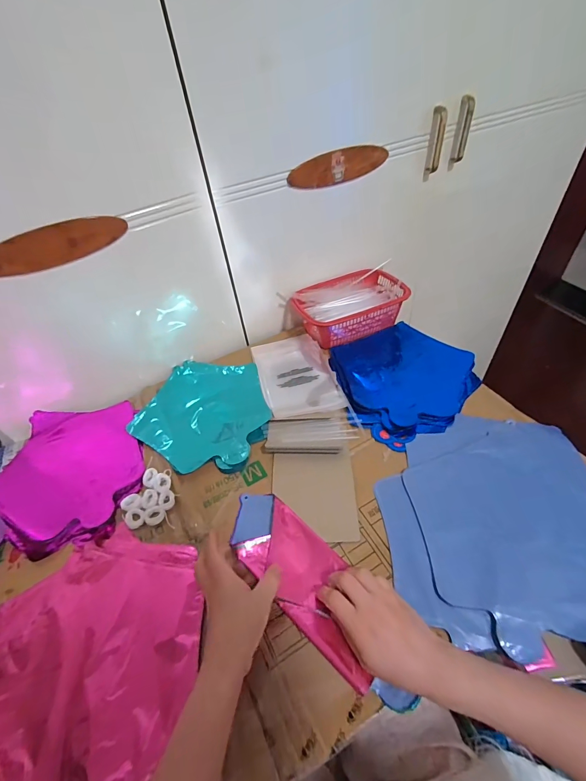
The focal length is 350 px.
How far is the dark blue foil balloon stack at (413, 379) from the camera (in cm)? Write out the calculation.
Edge pixels: (350, 411), (473, 354)
True size ≈ 23.8 cm
Size in pixels = √((473 - 350)² + (411 - 354)²) = 136 px
Distance = focal length × true size / size in pixels = 350 × 23.8 / 136 = 61.2 cm
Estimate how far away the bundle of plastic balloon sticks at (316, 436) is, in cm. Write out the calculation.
Edge pixels: (267, 434), (357, 434)
True size ≈ 13.6 cm
Size in pixels = 357 - 267 = 90 px
Distance = focal length × true size / size in pixels = 350 × 13.6 / 90 = 52.9 cm
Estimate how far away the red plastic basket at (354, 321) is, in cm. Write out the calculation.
Edge pixels: (302, 324), (409, 287)
True size ≈ 23.3 cm
Size in pixels = √((409 - 302)² + (324 - 287)²) = 113 px
Distance = focal length × true size / size in pixels = 350 × 23.3 / 113 = 72.2 cm
